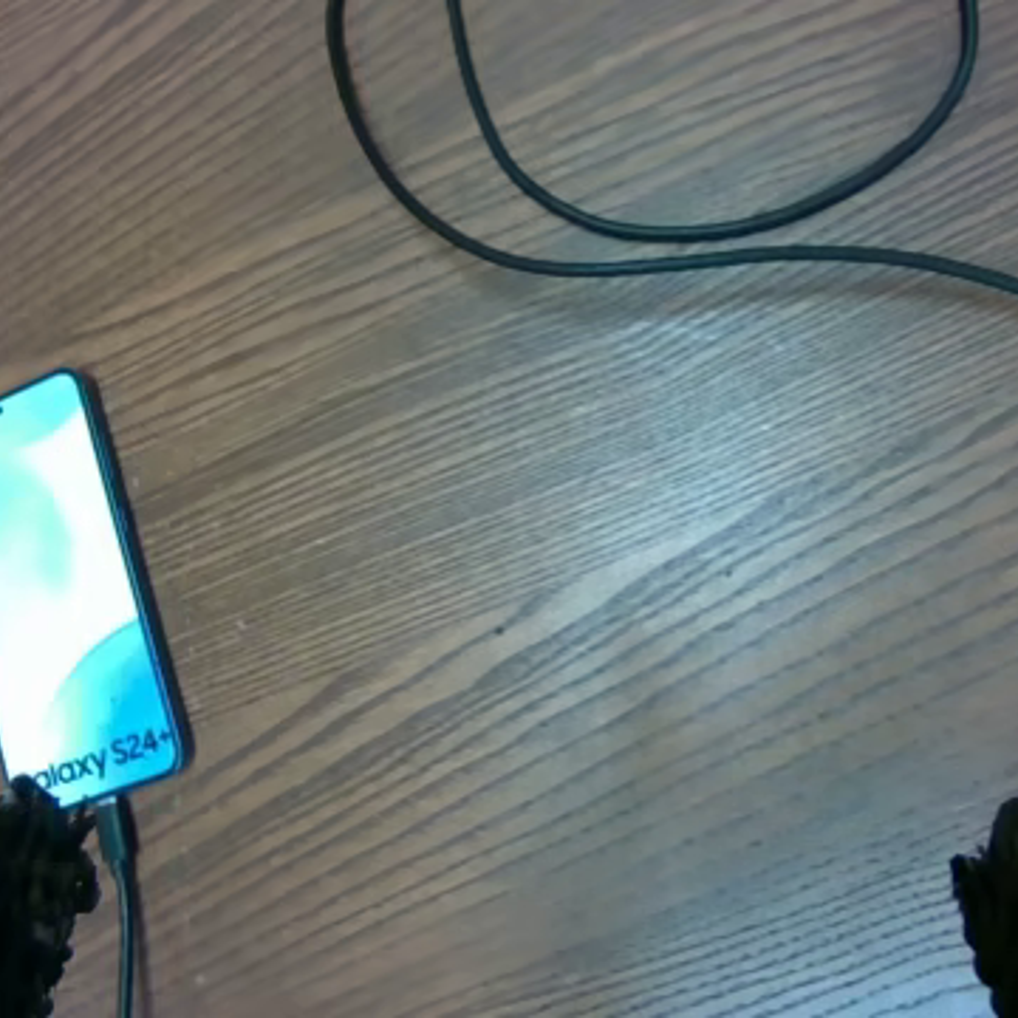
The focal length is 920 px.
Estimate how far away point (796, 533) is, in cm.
29.4
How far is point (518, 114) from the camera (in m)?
0.325
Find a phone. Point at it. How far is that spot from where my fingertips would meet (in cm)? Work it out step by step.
Where the fingertips would meet: pixel (541, 842), depth ≈ 9.5 cm
Phone: pixel (72, 651), depth ≈ 33.7 cm
Forward = object depth - fingertip depth = 33.7 - 9.5 = 24.2 cm
Right of the fingertips ≈ -17.4 cm
Down from the fingertips ≈ 1.9 cm
Distance = √(forward² + right² + down²) = √(24.2² + (-17.4)² + 1.9²) = 29.9 cm
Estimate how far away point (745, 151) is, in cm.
30.7
